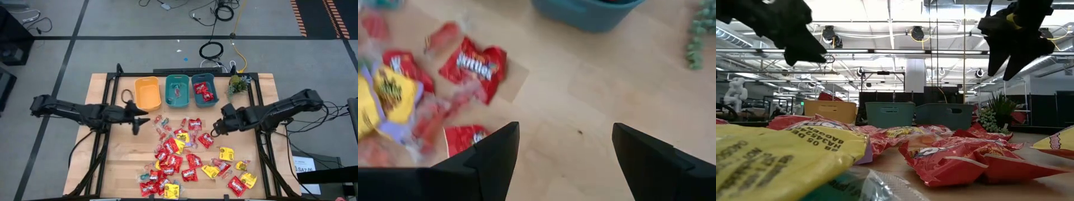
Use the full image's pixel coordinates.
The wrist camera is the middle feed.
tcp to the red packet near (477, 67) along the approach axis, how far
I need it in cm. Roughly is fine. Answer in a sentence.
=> Depth-wise, along the approach, the red packet near (477, 67) lies in front of the fingers by 14 cm.
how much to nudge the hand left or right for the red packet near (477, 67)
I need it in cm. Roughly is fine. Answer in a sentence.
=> The off-center distance of the red packet near (477, 67) from the gripper centerline is 10 cm to the left.
